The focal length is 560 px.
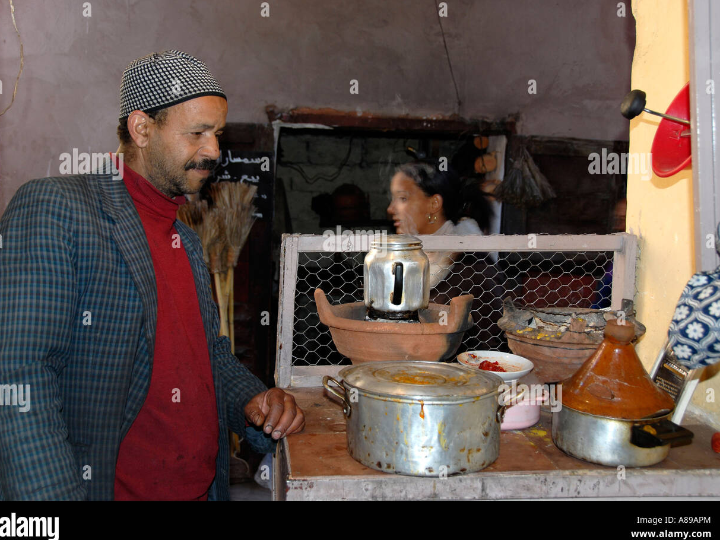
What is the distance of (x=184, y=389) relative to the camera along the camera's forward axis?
185cm

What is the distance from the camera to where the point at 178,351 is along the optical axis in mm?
1850

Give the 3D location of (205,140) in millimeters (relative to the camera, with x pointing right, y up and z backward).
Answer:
(-525, 441, -1897)

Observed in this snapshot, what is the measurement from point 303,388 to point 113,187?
3.74 feet

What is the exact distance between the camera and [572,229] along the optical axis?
5444 millimetres

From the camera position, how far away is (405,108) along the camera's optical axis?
4.98m

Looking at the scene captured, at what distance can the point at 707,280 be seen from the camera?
55.9 inches

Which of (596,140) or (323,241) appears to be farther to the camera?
(596,140)

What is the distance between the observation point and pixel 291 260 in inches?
94.6

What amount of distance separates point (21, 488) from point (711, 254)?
6.46ft

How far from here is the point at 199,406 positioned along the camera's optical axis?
6.22 ft

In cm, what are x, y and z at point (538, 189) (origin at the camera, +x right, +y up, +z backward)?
(162, 74, -510)

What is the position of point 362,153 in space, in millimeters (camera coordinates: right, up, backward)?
(36, 1806, -8710)

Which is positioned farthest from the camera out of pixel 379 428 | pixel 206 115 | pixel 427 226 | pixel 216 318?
pixel 427 226

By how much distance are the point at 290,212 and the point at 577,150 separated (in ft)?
15.4

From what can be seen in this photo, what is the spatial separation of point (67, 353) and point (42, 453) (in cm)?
28

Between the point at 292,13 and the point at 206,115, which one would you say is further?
the point at 292,13

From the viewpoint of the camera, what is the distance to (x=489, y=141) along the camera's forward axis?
5.47 meters

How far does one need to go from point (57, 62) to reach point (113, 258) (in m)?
3.66

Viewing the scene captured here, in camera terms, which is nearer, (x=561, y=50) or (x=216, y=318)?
(x=216, y=318)

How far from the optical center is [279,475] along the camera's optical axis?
6.47 feet

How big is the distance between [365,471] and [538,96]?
14.9 feet

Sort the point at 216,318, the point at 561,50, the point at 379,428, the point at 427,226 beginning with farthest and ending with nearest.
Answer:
1. the point at 561,50
2. the point at 427,226
3. the point at 216,318
4. the point at 379,428
